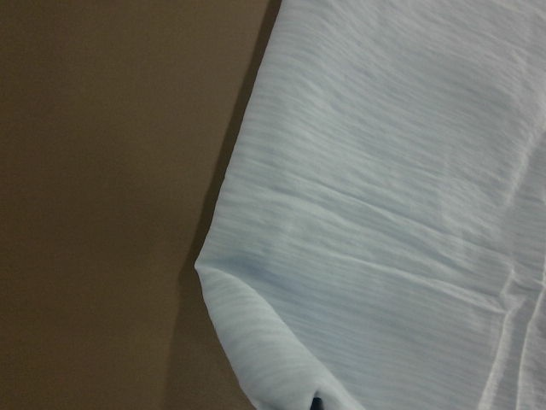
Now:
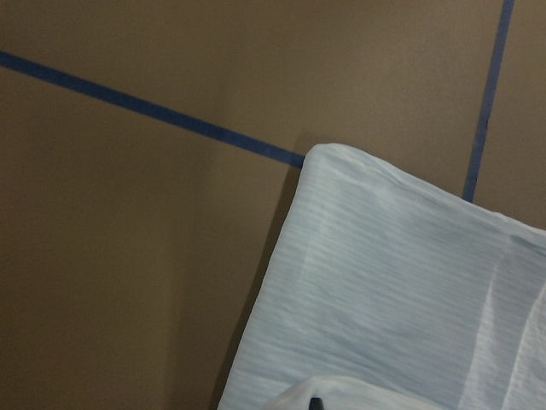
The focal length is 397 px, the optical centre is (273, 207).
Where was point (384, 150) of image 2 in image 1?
out of view
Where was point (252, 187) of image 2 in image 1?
out of view
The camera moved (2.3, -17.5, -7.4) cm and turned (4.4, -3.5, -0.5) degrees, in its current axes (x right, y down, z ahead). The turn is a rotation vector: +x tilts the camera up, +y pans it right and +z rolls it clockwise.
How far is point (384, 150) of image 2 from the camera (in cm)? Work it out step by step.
In image 1: out of view, so can't triangulate
Estimated depth: about 30.4 cm
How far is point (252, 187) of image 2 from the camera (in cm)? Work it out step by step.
In image 1: out of view, so can't triangulate
Estimated depth: about 28.0 cm
